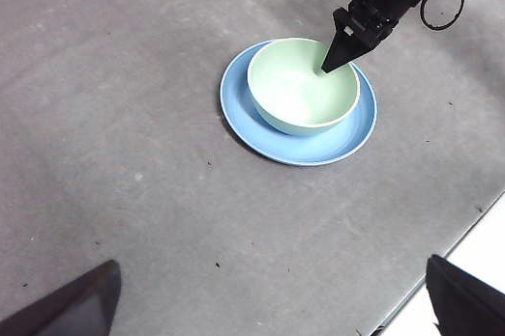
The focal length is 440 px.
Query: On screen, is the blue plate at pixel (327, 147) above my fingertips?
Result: yes
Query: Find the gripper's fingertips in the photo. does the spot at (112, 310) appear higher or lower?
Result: lower
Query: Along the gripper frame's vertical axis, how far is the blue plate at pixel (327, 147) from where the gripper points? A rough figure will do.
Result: down: 0.10 m
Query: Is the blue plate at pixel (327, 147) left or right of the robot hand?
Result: right
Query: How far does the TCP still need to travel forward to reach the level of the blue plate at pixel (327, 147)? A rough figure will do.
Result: 0.41 m
